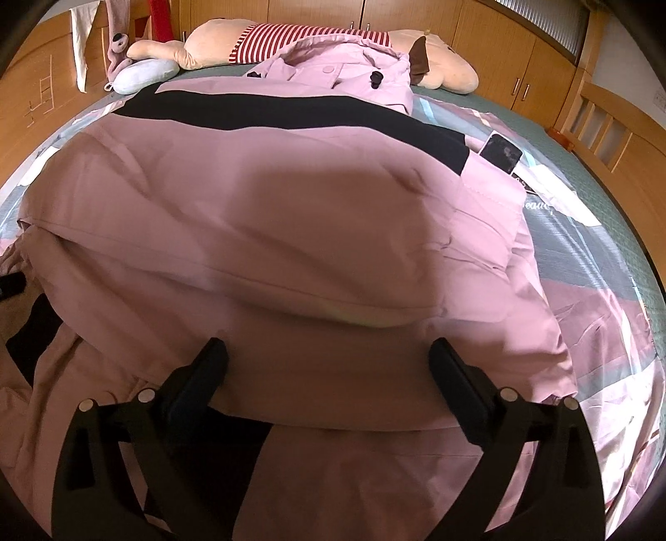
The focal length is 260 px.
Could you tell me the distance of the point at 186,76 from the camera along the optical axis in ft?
1.765

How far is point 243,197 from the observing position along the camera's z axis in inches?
4.10

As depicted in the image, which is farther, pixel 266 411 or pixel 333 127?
pixel 333 127

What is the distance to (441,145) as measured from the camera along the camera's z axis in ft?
0.389

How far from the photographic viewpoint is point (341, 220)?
101 mm

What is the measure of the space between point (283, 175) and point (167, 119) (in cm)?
11.3

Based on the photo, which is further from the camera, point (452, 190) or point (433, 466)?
point (452, 190)

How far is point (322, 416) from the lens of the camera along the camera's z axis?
0.087 meters

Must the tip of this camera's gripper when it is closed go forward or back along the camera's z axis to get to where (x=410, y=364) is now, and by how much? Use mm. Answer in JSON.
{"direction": "back", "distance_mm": 28}

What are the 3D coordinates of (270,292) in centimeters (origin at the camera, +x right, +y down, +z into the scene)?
(-2.2, 0.8, 9.5)

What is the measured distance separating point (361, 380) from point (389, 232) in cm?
6.2

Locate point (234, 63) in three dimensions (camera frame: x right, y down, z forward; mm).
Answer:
(-314, -689, 598)

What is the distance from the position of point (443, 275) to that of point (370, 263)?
35 millimetres

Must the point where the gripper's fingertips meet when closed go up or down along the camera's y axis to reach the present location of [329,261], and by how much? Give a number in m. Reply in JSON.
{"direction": "up", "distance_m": 0.040}

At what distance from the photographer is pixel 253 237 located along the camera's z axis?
0.319 feet

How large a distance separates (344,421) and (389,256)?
0.222 feet

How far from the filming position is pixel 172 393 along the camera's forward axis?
0.209ft

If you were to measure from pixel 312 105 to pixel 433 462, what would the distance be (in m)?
0.190

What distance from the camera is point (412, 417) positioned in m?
0.087

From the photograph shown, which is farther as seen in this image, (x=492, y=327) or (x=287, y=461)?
(x=492, y=327)

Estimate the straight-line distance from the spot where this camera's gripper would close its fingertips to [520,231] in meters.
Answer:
0.140

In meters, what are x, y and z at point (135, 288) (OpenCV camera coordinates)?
(-0.095, 0.008, 0.098)

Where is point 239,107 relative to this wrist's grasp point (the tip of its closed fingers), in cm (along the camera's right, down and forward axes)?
(-6.0, -14.4, 0.6)

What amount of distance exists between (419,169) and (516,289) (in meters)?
0.091

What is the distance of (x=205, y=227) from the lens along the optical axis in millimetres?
98

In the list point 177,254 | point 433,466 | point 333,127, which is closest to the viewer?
point 433,466

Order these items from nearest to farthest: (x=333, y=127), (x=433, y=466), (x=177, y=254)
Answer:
(x=433, y=466), (x=177, y=254), (x=333, y=127)
